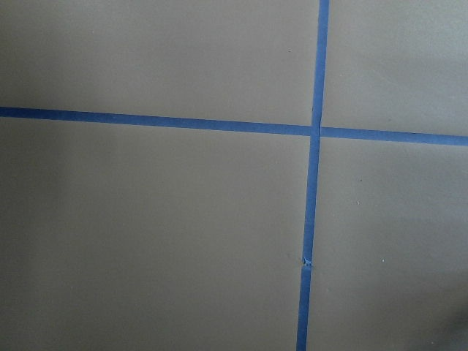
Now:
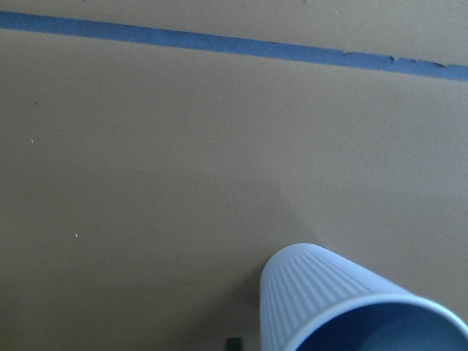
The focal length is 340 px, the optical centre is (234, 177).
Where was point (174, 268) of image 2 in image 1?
[442, 281]
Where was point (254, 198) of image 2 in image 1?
out of view
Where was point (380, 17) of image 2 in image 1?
out of view
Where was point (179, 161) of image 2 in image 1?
[445, 213]
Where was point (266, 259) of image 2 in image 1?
out of view
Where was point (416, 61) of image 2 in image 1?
out of view
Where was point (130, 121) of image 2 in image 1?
[416, 189]
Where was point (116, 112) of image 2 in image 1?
[408, 184]
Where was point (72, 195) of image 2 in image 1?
[380, 235]
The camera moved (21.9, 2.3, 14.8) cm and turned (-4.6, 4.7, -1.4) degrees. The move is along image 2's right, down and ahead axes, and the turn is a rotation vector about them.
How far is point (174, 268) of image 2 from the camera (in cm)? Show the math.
Same point in image 1: (442, 281)
Lens distortion: small
Without the rotation = (442, 281) rotated by (4.6, -4.7, 1.4) degrees = (400, 252)
Shift in x = 400 - 174 = 226 px
Pixels from centre = 400 - 234 = 166 px
Depth = (focal length * move right - pixels from centre * move ahead) / shift = (340 * 21.9 - 166 * 14.8) / 226 = (7446 - 2456.8) / 226 = 4989.2 / 226 = 22.1 cm
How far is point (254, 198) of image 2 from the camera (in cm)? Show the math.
Same point in image 1: out of view, so can't triangulate
Depth ~ 22.0 cm
